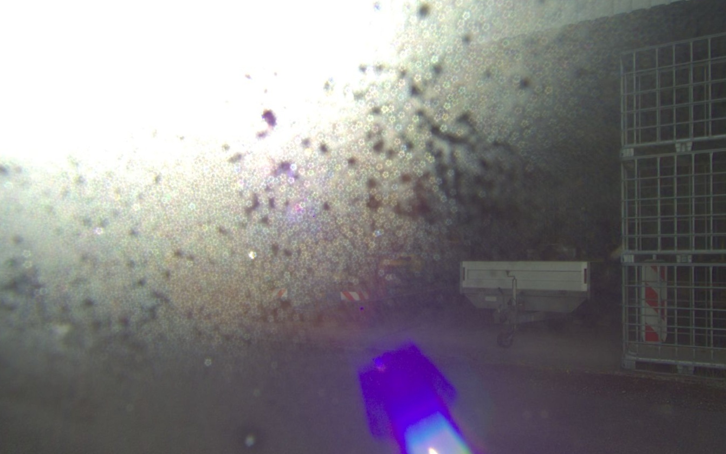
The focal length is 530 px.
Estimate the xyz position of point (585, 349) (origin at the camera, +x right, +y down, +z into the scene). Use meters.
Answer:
(3.05, 1.61, 7.46)

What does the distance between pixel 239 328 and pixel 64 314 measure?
4765mm

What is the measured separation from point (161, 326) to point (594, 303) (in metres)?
7.55

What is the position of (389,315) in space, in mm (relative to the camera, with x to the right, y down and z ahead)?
(540, 1763, 11003)

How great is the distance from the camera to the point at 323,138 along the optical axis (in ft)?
56.8

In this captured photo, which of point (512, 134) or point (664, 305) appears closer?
point (664, 305)

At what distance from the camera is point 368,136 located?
1691cm

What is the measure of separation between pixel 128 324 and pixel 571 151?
1448cm

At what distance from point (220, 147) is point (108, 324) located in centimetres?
717

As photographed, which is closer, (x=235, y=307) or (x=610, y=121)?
(x=235, y=307)

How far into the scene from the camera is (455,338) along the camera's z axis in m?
8.34

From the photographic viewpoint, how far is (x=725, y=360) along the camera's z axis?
609 cm

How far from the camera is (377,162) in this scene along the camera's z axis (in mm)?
20065

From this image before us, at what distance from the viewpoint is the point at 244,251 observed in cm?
1019

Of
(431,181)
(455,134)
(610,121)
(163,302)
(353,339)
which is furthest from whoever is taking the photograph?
(431,181)

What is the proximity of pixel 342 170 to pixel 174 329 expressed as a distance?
505 inches

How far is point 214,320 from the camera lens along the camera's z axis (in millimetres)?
10370

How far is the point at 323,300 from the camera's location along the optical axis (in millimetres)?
9145

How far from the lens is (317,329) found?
30.2 ft

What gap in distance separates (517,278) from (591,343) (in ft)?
4.48

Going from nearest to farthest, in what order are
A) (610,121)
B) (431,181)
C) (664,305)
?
1. (664,305)
2. (610,121)
3. (431,181)

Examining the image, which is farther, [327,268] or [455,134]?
[455,134]

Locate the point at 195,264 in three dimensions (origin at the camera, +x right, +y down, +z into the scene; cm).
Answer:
(-367, 78, 1143)
